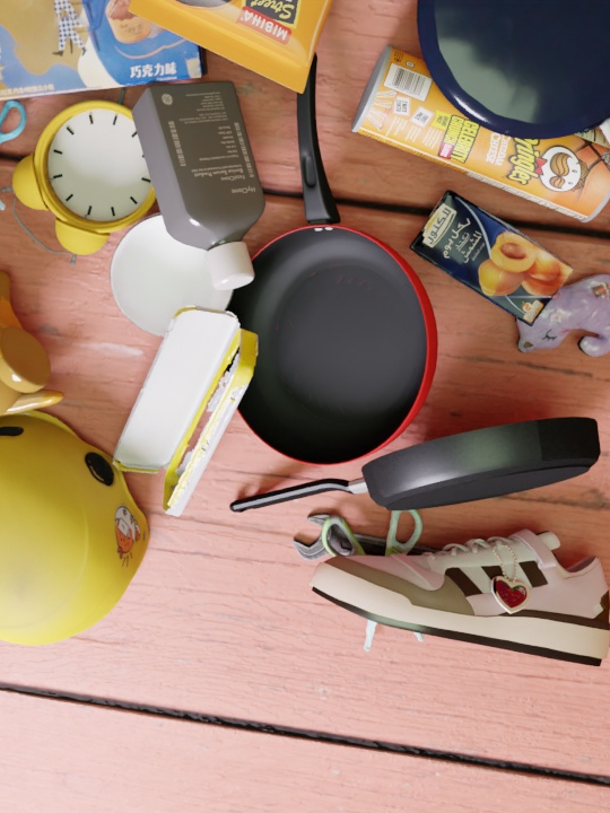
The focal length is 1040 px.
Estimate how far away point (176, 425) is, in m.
0.91
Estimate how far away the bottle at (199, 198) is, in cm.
87.9
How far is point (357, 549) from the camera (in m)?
1.03
